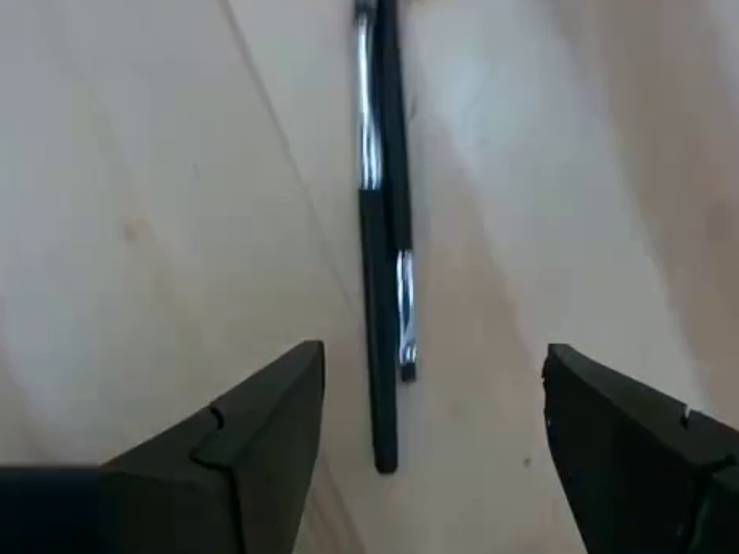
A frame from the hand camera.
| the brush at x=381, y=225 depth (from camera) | 0.151 metres |
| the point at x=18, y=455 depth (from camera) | 0.155 metres |
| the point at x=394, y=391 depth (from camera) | 0.155 metres |
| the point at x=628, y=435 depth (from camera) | 0.071 metres |
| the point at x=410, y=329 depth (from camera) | 0.154 metres |
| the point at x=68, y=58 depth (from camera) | 0.147 metres |
